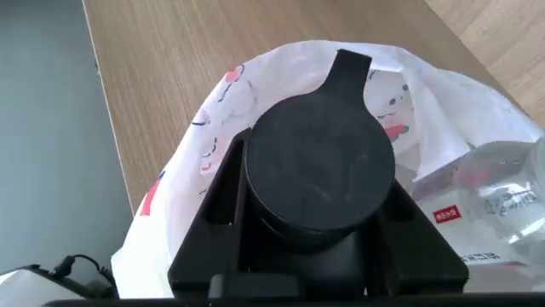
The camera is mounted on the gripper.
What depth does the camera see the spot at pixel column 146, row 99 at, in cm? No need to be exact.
30 centimetres

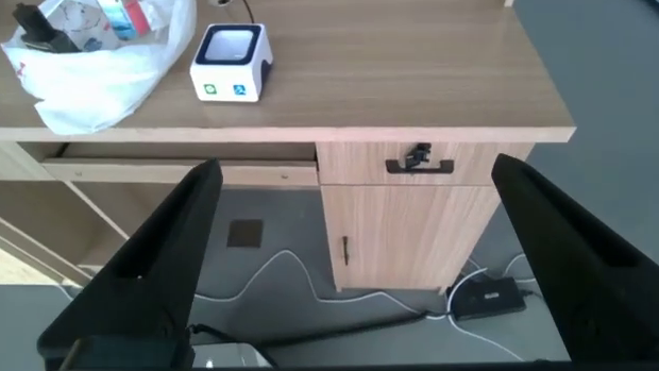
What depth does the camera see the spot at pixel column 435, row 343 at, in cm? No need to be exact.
100 centimetres

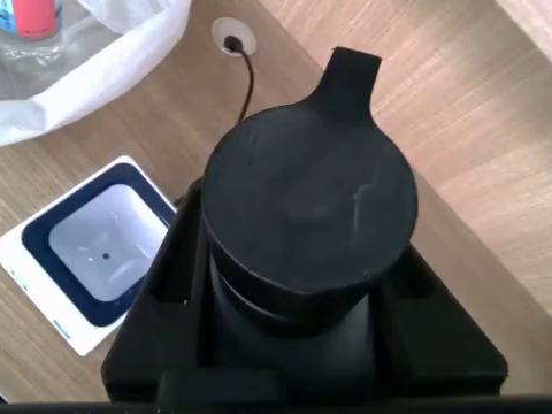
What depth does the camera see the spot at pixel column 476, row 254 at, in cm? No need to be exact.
53 centimetres

